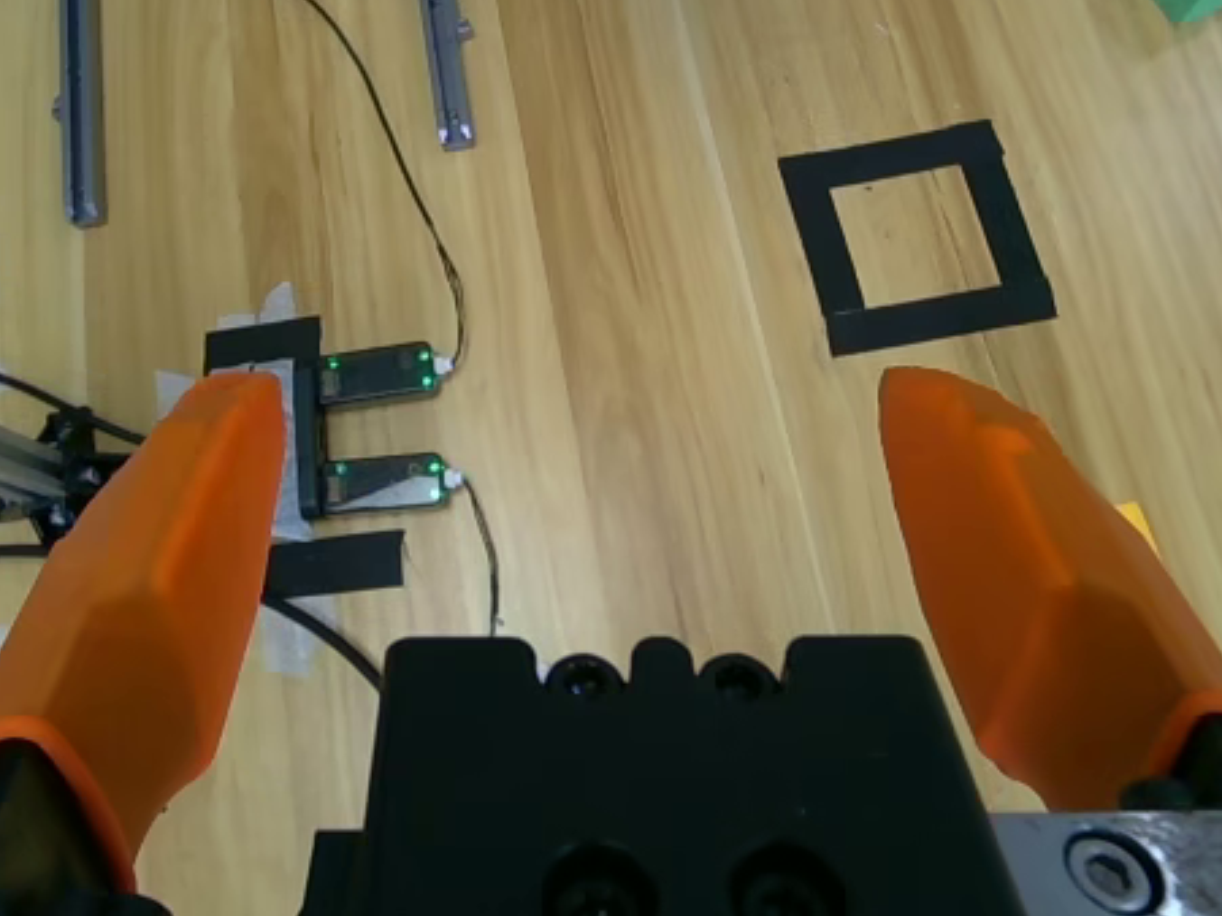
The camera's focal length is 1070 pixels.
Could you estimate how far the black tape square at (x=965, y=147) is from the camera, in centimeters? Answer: 50.1 cm.
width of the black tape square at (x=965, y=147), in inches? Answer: 3.9 in.
